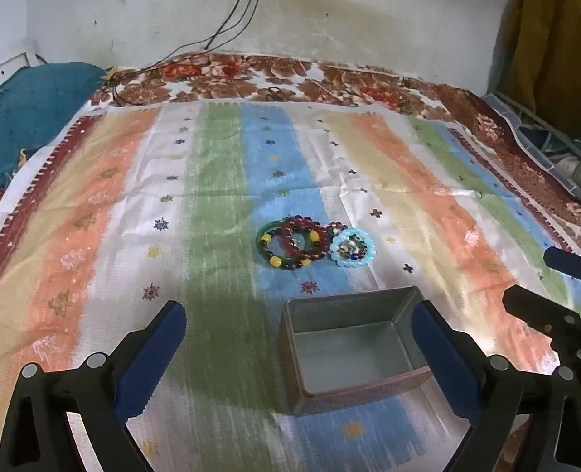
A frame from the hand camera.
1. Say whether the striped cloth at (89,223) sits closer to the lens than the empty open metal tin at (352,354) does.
No
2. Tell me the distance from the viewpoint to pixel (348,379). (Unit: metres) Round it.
Its depth is about 0.25 metres.
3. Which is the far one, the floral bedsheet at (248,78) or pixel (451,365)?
The floral bedsheet at (248,78) is more distant.
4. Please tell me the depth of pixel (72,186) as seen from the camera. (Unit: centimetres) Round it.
Around 39 centimetres.
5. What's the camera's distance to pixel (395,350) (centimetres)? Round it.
Approximately 27 centimetres.
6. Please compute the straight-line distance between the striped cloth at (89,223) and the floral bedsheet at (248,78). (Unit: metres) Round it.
Approximately 0.71 metres.
